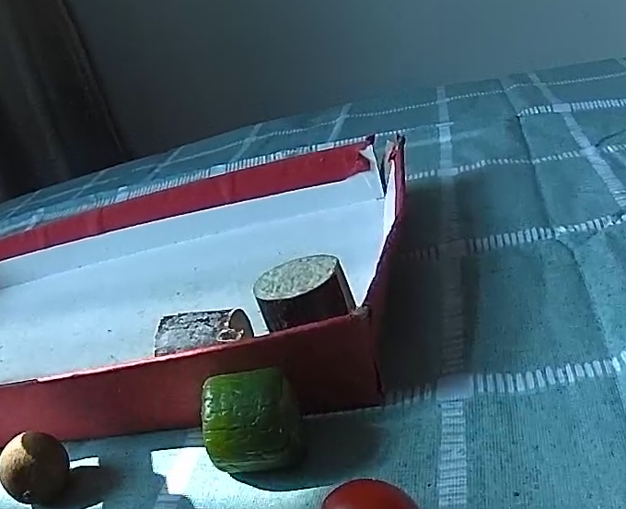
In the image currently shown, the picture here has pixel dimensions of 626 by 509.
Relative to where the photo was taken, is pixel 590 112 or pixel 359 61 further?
pixel 359 61

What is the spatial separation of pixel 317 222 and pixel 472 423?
192 millimetres

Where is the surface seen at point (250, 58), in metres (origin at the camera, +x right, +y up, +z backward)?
(-0.110, 0.368, -1.252)

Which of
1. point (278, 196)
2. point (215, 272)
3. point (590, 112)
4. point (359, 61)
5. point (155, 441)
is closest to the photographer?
point (155, 441)

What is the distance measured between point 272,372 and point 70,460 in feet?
0.309

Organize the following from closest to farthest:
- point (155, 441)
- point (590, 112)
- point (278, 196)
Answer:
point (155, 441), point (278, 196), point (590, 112)

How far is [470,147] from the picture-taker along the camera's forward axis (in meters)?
0.436

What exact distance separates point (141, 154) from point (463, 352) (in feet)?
4.240

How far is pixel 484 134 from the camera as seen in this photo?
457mm

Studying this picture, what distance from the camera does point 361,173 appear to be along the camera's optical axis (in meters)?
0.381

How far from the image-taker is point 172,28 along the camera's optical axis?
1274 millimetres

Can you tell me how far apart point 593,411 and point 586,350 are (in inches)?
1.26

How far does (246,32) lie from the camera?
1228 mm

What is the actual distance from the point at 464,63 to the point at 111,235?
0.850m

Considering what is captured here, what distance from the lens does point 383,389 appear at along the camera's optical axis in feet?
0.760

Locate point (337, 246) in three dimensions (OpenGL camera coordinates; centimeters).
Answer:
(1.2, 0.4, -34.4)

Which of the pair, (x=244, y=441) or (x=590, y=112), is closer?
(x=244, y=441)

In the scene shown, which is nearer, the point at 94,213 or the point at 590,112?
the point at 94,213

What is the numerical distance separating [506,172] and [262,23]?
929 millimetres

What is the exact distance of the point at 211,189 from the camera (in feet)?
1.308

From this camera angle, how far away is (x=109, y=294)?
369 mm

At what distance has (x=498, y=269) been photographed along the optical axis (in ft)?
0.929

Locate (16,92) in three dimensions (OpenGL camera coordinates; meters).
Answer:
(-0.561, 0.330, -1.223)
